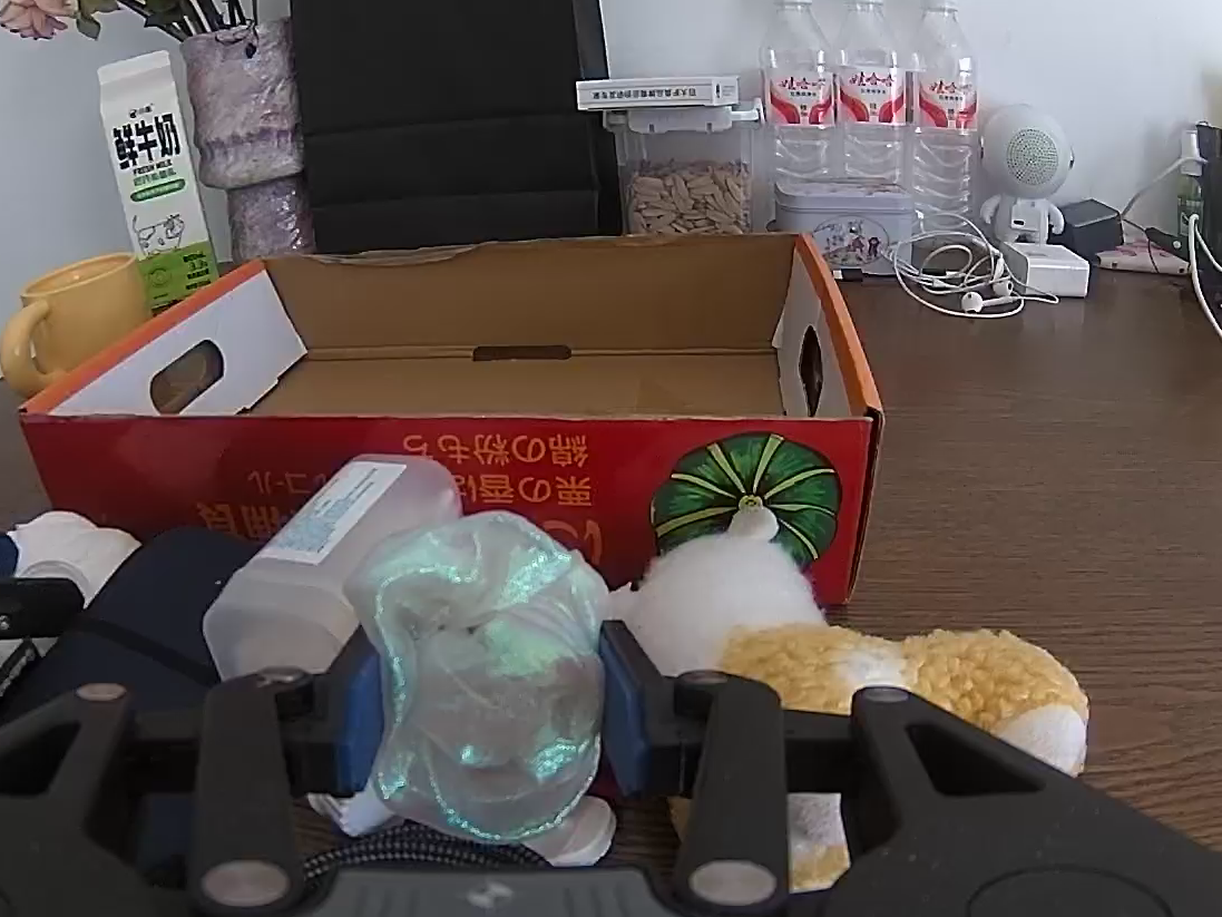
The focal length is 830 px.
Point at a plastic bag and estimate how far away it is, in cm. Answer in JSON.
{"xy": [481, 617], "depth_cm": 13.0}
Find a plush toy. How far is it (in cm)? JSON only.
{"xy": [729, 603], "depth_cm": 19.2}
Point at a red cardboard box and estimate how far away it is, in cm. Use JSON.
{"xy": [617, 391], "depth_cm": 43.0}
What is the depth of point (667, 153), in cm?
58.9
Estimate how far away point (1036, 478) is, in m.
0.308
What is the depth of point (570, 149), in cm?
61.4
